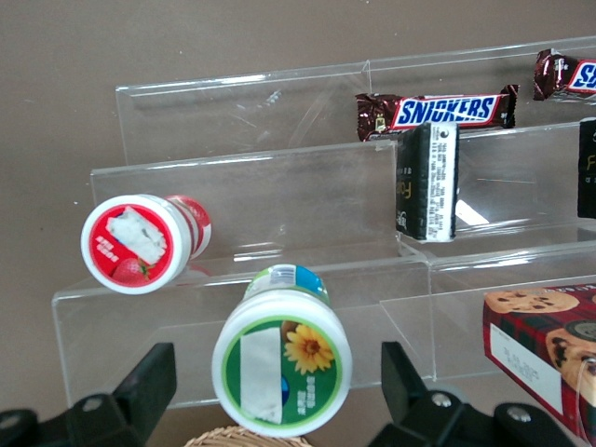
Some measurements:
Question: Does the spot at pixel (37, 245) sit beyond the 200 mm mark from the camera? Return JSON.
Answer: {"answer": true}

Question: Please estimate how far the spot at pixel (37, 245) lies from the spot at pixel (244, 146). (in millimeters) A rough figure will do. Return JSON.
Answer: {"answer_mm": 232}

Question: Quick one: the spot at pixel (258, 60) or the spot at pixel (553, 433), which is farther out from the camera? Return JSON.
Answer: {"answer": "spot at pixel (258, 60)"}

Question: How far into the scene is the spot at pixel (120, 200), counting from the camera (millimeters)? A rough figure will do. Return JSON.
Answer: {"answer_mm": 189}

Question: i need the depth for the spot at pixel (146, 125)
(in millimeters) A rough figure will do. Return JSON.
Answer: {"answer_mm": 351}

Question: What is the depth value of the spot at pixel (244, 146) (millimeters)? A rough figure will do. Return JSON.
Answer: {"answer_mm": 355}

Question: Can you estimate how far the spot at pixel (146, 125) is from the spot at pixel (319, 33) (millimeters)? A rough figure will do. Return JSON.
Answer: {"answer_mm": 192}

